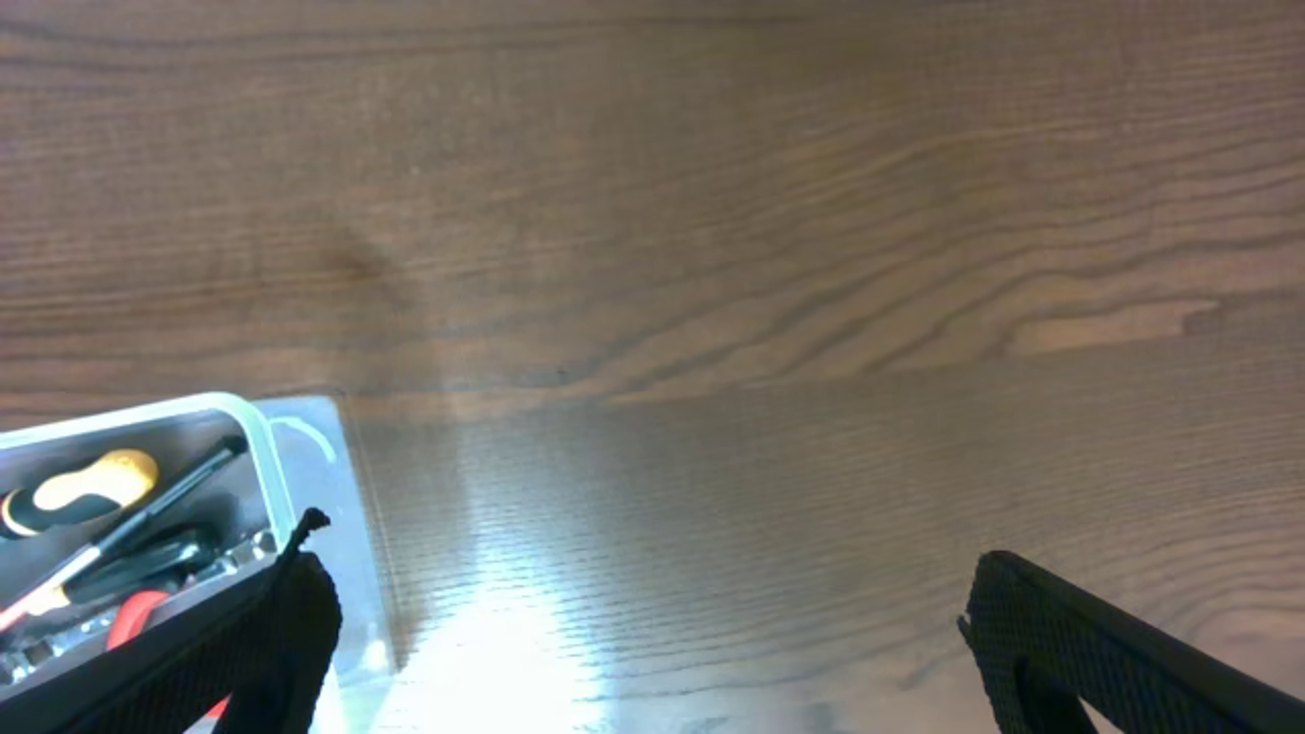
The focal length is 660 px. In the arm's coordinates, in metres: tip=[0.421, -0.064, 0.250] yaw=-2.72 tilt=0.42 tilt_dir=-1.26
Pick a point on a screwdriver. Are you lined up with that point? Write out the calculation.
Screwdriver: at (78, 496)
Where the gripper would land: (623, 423)
Error right in the picture ≈ -0.262 m
Error up in the picture ≈ -0.033 m
Picture right, in the arm's axes = (cos(yaw), sin(yaw)) = (cos(-2.72), sin(-2.72)) = (-0.912, -0.409)
Picture up, in the arm's axes = (-sin(yaw), cos(yaw)) = (0.409, -0.912)
Move = error right * picture right + error up * picture up = -0.262 * (-0.912, -0.409) + (-0.033) * (0.409, -0.912) = (0.225, 0.137) m
New position = tip + move = (0.421, -0.064) + (0.225, 0.137) = (0.646, 0.073) m
Length of the move = sqrt(0.225^2 + 0.137^2) = 0.263 m
Lined up (within 0.02 m)? 0.263 >= 0.02, so no
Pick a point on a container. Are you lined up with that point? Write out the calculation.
Container: at (292, 478)
Where the gripper would land: (623, 423)
Error right in the picture ≈ -0.176 m
Error up in the picture ≈ -0.030 m
Picture right, in the arm's axes = (cos(yaw), sin(yaw)) = (cos(-2.72), sin(-2.72)) = (-0.912, -0.409)
Picture up, in the arm's axes = (-sin(yaw), cos(yaw)) = (0.409, -0.912)
Move = error right * picture right + error up * picture up = -0.176 * (-0.912, -0.409) + (-0.030) * (0.409, -0.912) = (0.148, 0.099) m
New position = tip + move = (0.421, -0.064) + (0.148, 0.099) = (0.569, 0.035) m
Length of the move = sqrt(0.148^2 + 0.099^2) = 0.178 m
Lined up (within 0.02 m)? 0.178 >= 0.02, so no
